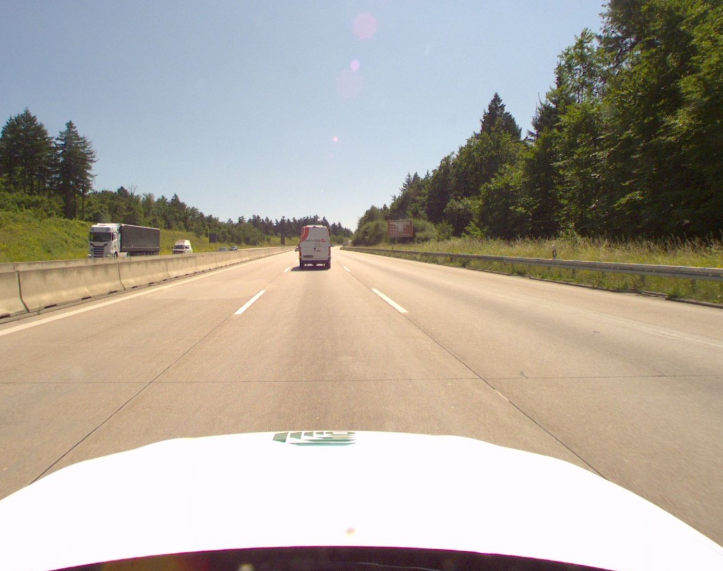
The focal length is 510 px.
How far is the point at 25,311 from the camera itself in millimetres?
11136

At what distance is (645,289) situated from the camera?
15.5 metres

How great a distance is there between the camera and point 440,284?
1866 cm

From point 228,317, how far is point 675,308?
9.41 m

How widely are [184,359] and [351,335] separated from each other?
9.50 feet

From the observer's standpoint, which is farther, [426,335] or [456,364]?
[426,335]

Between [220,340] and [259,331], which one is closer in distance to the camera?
[220,340]

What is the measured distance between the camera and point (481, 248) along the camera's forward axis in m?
33.6

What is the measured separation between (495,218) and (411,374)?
52990mm

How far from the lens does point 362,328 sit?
9020mm

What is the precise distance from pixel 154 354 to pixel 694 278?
13.6 metres

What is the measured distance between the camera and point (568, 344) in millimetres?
7686

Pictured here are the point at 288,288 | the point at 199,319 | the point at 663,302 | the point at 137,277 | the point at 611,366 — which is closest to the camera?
the point at 611,366

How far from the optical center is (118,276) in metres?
17.0

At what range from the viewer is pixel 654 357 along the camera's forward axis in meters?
6.84

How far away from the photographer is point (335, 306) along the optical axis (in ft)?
40.0

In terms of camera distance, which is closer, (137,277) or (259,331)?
(259,331)

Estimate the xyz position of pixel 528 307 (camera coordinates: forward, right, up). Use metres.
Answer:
(11.89, 3.63, -0.44)

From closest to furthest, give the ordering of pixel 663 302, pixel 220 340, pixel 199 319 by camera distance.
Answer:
pixel 220 340 < pixel 199 319 < pixel 663 302

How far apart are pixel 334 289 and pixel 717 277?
9964 millimetres

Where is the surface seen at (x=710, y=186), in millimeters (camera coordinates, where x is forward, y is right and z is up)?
(25078, 15903, 4624)

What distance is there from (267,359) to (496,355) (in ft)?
9.79

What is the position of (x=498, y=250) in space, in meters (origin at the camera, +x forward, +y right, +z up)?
(30.13, 7.65, 2.09)
